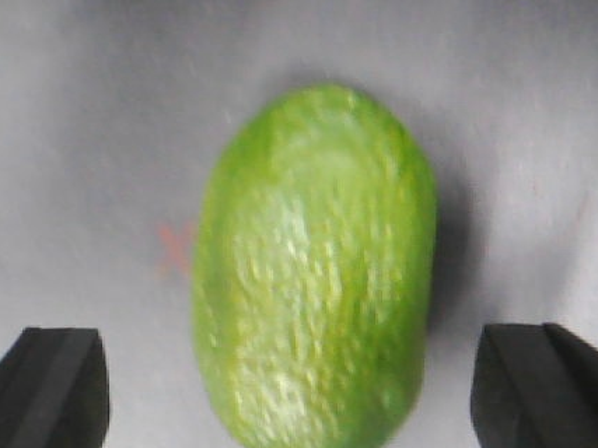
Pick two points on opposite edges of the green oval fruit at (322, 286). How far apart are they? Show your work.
Real size ≈ 5.0 cm
Edges: (194, 275), (428, 296)
Size in the image = sqrt((428 - 194)^2 + (296 - 275)^2) = 235 px
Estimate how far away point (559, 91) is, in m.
0.164
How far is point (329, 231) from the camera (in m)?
0.126
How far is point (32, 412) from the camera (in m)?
0.093
